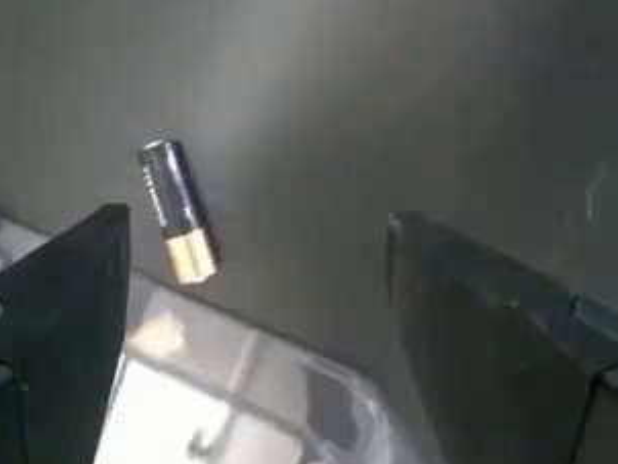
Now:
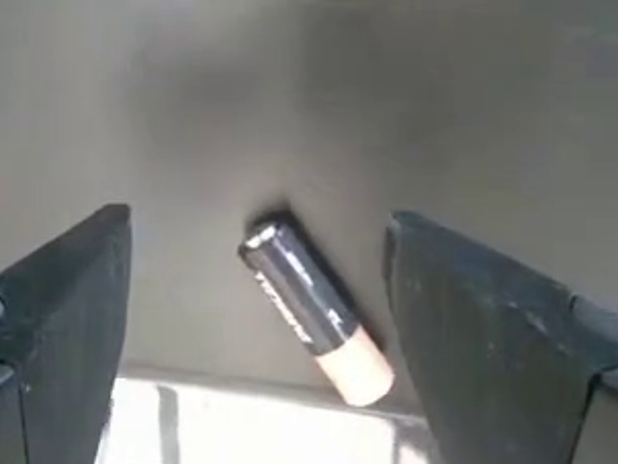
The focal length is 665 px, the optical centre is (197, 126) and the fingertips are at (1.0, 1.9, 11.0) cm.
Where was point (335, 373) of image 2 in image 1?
[176, 253]
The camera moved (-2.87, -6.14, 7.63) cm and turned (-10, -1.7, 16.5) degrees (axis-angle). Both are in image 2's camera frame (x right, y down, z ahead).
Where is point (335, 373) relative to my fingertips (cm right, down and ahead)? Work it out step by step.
In image 1: (176, 253)
Lens distortion: small
With the camera's turn undone = (176, 253) rotated by (10, 1.7, -16.5) degrees = (216, 135)
Parallax in y = 135 − 373 = -238 px
Pixels from centre = 135 − 126 = 9 px
Depth = (focal length × move down − pixels from centre × move ahead) / parallax = (665 × (-6.14) − 9 × 7.63) / (-238) = (-4083.1 − 68.67) / (-238) = -4151.77 / (-238) = 17.4 cm
Right of the camera = (x − centre x) × depth / focal length = (335 − 197) × 17.4 / 665 = 3.6 cm
Down from the camera = (y − centre y) × depth / focal length = (373 − 126) × 17.4 / 665 = 6.5 cm
From the fingertips = (right, down, depth) − fingertips = (3.6, 6.5, 17.4) − (1.0, 1.9, 11.0) = (2.6, 4.6, 6.4) cm
Between the fingers? no
